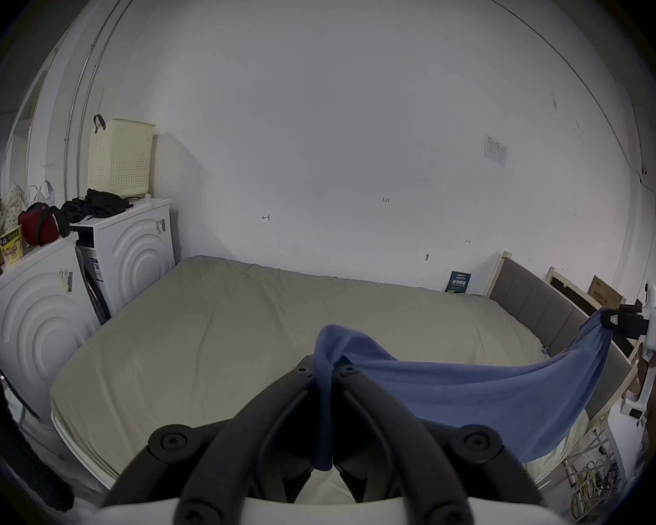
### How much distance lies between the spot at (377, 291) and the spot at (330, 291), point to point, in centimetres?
My estimate is 26.3 cm.

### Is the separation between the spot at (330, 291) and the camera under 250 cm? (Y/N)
Y.

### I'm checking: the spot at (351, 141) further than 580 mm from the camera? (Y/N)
Y.

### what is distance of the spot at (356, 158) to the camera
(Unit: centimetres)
101.4 cm or so.

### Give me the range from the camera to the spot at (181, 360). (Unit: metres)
It's about 0.477 m away.

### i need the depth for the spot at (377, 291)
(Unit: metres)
I'd say 1.092 m.

